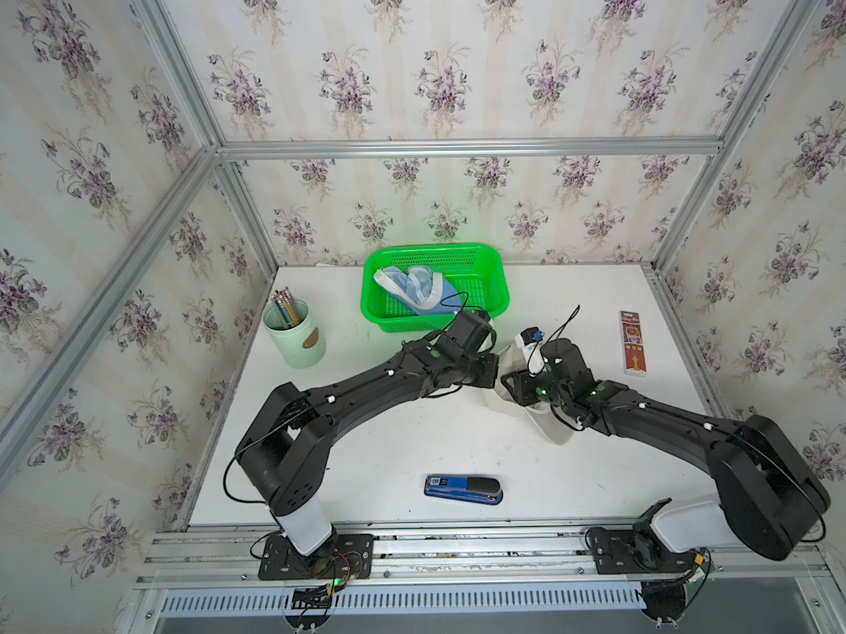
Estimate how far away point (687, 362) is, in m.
1.042
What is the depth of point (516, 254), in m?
1.230
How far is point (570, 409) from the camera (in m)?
0.667
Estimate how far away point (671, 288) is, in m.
1.236
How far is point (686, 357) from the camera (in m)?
1.054
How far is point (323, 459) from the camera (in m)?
0.447
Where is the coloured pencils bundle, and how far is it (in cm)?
(287, 310), 92.3 cm
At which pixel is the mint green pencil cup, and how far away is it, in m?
(301, 345), 0.938 m
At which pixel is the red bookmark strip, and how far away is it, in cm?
(633, 352), 102.2 cm
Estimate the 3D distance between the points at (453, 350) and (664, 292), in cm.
85.5
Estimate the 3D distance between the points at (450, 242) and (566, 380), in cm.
63.4
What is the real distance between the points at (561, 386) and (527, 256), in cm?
62.7
